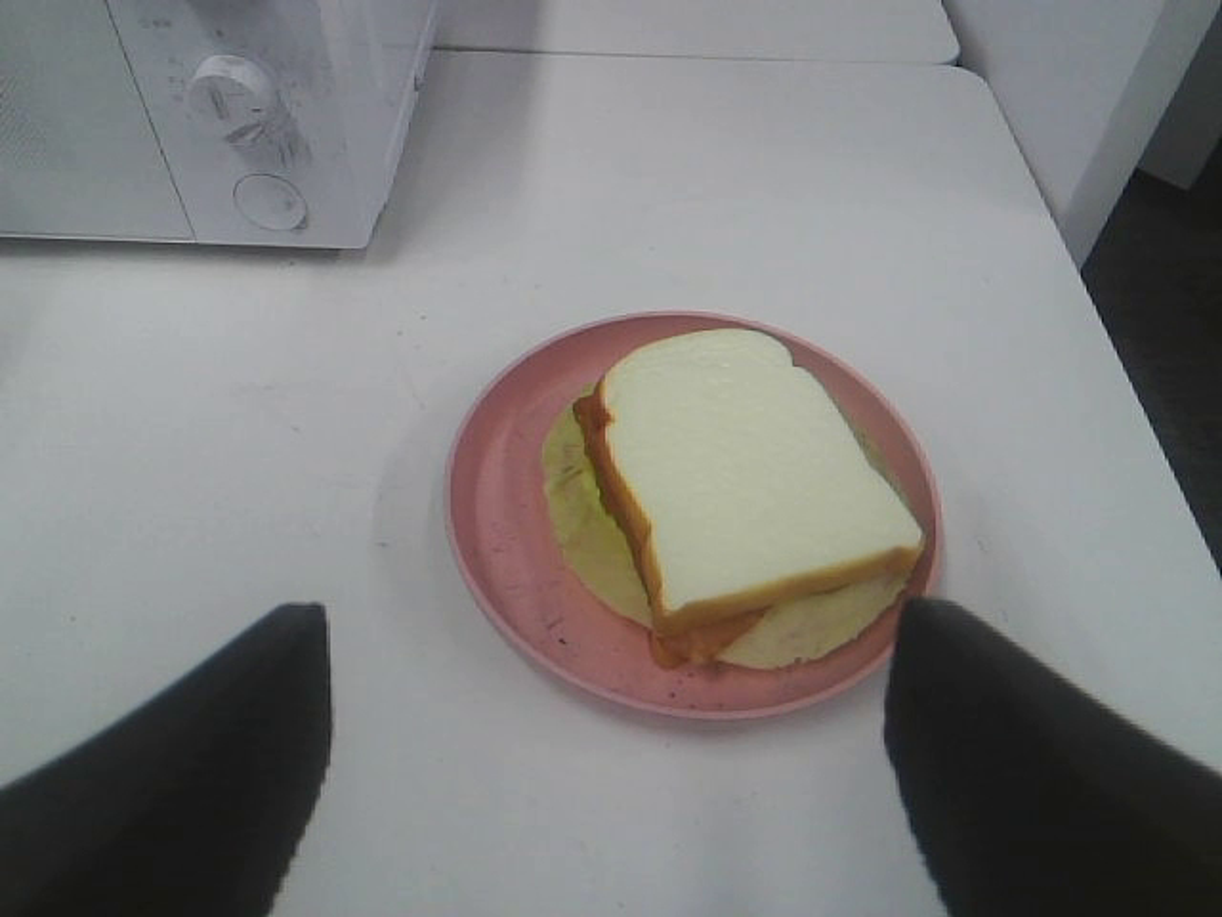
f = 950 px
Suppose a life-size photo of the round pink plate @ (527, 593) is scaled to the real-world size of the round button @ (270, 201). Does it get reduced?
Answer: Yes
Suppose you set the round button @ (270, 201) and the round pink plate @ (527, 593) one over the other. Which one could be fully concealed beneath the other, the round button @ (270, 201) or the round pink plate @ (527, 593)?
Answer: The round button
